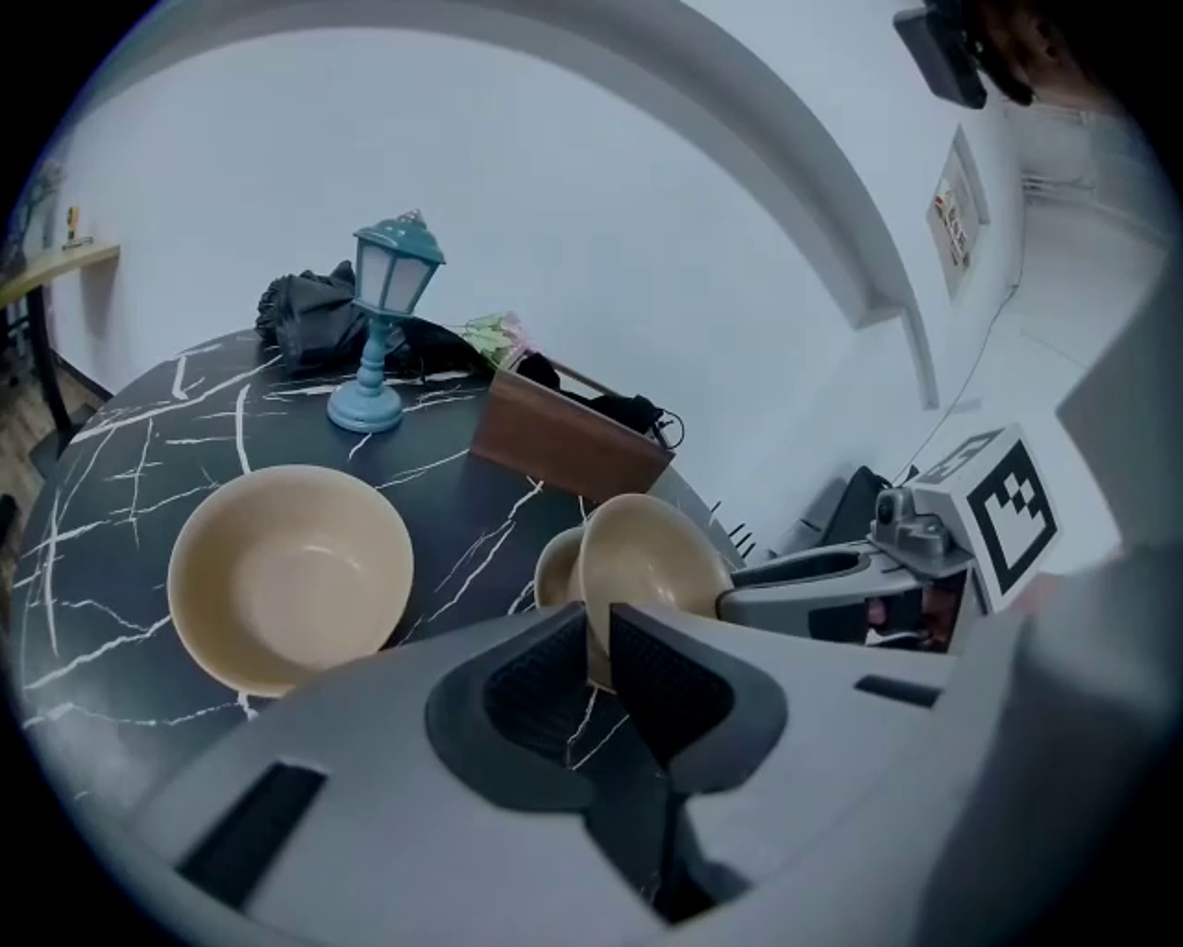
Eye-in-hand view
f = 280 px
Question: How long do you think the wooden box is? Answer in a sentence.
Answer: The longest visible dimension of the wooden box is 0.194 meters.

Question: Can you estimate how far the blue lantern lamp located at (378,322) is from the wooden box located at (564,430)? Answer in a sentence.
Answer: Measured point to point, the wooden box and the blue lantern lamp are 0.194 meters apart.

